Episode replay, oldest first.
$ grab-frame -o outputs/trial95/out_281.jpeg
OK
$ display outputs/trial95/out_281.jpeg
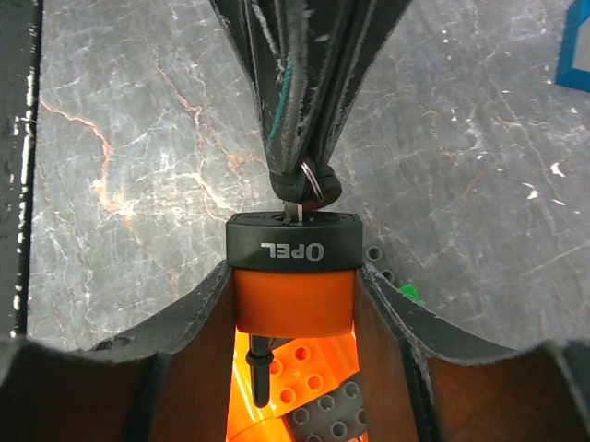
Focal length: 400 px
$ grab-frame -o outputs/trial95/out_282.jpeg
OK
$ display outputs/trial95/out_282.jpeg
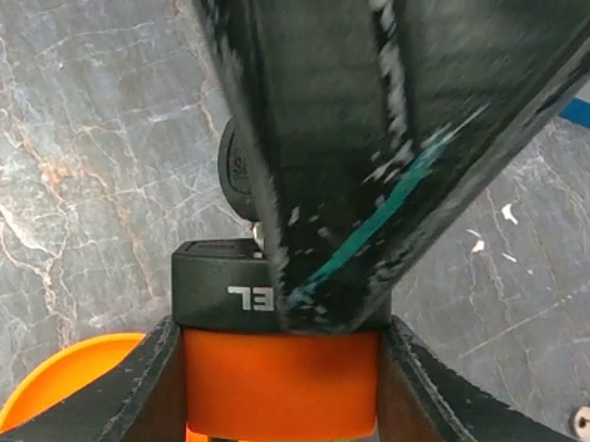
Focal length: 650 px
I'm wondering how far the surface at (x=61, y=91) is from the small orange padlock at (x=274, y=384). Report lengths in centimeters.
Approx. 19.9 cm
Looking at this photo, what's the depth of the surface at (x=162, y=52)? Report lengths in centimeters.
Approx. 29.5 cm
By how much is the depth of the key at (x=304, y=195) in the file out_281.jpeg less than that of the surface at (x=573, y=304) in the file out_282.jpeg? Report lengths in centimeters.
19.0 cm
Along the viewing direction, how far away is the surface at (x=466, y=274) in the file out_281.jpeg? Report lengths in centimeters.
Approx. 25.0 cm
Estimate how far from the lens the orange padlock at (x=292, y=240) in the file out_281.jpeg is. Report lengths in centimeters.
Approx. 12.7 cm
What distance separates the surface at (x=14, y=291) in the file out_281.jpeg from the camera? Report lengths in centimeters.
Approx. 25.2 cm
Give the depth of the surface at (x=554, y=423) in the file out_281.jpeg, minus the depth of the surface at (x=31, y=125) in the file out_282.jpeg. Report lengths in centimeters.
-23.7 cm
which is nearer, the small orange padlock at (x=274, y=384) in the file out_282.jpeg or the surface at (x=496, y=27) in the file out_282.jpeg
The surface at (x=496, y=27) in the file out_282.jpeg
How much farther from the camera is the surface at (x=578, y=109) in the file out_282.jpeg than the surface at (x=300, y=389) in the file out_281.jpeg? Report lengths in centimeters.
12.5 cm
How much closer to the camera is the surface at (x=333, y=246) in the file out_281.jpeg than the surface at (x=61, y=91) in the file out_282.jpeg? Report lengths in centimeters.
15.2 cm
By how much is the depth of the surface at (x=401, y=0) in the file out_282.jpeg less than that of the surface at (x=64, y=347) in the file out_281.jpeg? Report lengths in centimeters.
17.0 cm
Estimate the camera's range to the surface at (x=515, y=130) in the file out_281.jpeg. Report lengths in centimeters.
Approx. 26.9 cm
